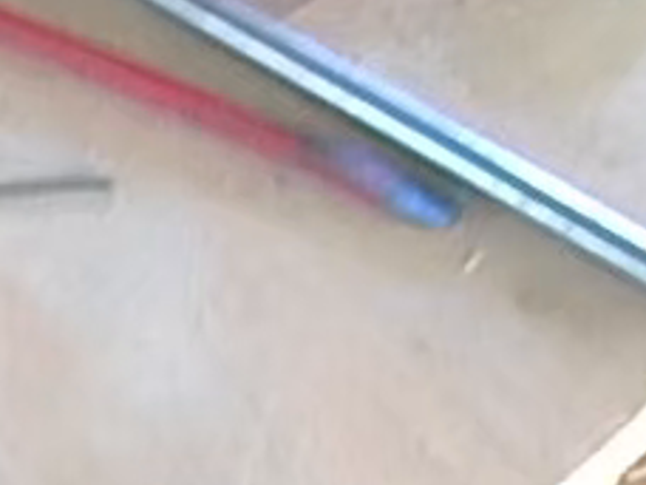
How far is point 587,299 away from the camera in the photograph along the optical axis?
561 mm

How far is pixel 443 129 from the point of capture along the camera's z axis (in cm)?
59.3

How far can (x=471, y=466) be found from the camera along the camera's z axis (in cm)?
53.8

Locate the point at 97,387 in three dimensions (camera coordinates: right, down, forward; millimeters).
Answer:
(-68, 43, 565)

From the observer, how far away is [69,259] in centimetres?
59.1

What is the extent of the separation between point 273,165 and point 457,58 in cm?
7.5

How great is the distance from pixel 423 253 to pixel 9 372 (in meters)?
0.132

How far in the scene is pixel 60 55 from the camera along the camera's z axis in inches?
24.85

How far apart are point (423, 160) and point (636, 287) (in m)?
0.080

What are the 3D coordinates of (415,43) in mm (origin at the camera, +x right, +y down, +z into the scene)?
(31, -67, 626)

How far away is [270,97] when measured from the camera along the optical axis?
0.610 meters

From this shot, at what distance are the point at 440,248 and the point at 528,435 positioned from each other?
6.9 centimetres

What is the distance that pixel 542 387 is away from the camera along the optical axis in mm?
548

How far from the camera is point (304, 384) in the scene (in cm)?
55.8

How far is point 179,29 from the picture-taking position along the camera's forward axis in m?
0.624

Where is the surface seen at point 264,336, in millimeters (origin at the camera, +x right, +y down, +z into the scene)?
(-18, 28, 567)
